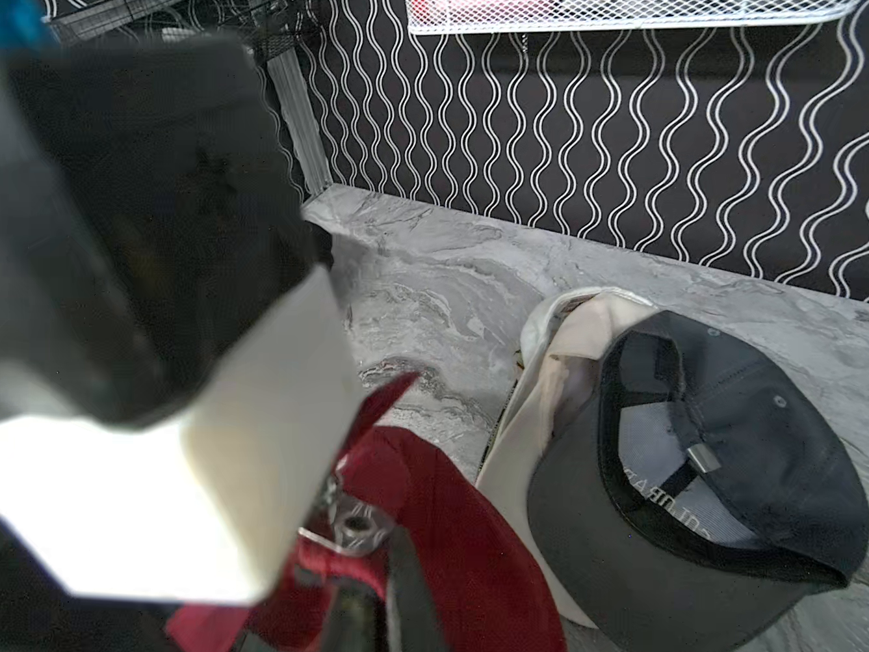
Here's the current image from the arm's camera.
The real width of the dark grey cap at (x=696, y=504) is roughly 231mm.
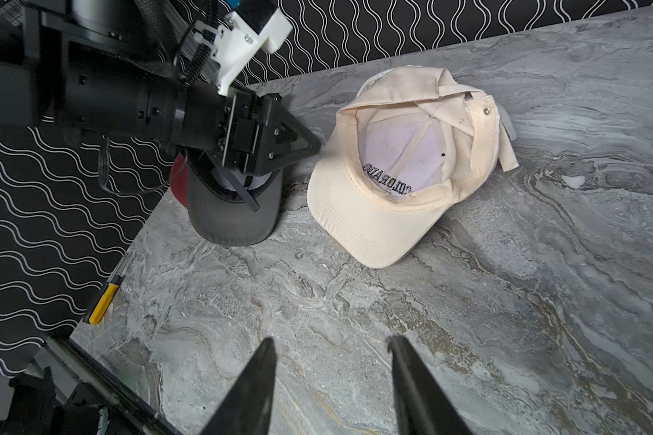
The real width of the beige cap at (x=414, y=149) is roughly 253mm.
